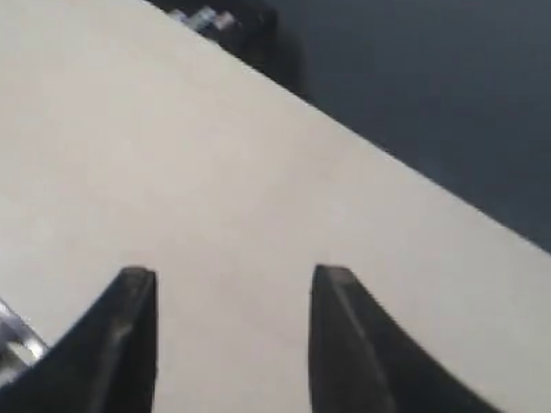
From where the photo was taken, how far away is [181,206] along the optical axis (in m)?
0.433

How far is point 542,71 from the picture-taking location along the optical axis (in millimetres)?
701

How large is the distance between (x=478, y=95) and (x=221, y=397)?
52.8 cm

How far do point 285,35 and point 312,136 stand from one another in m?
0.471

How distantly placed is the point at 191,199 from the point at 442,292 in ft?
0.542

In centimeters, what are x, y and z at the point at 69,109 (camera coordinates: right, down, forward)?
(-14.4, -6.7, 46.7)

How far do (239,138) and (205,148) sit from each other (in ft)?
0.089

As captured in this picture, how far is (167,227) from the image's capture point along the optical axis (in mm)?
421

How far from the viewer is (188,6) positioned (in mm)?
889

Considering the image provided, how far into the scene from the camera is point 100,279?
15.36 inches

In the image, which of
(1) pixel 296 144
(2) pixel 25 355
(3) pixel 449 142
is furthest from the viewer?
(3) pixel 449 142

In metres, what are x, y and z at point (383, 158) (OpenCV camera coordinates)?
(0.077, -0.035, 0.494)

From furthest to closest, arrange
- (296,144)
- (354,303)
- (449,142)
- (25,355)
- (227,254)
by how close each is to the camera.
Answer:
(449,142) > (296,144) > (227,254) > (25,355) > (354,303)

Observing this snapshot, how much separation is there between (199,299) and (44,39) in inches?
9.96

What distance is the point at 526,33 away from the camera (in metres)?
0.690

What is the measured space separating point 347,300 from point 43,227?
0.335 meters

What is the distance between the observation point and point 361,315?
100 millimetres

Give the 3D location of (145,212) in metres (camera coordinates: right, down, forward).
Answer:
(-0.081, 0.004, 0.425)

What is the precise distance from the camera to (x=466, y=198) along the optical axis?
0.868 meters

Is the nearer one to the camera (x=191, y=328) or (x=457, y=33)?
(x=191, y=328)

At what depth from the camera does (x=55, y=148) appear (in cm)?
44.4

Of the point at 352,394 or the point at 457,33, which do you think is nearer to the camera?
the point at 352,394
